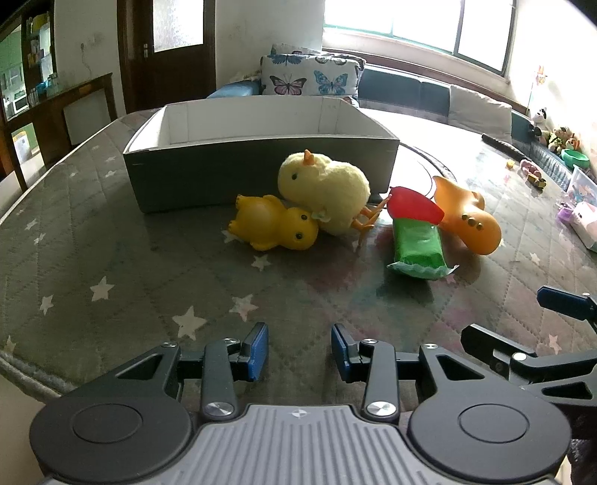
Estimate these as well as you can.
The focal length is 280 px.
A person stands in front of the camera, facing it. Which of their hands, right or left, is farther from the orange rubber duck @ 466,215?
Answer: right
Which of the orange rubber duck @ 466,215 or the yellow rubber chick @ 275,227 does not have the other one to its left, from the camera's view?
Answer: the yellow rubber chick
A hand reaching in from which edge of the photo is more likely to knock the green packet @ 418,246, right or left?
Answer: right
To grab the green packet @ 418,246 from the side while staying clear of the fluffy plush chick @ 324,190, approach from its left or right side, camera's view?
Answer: right
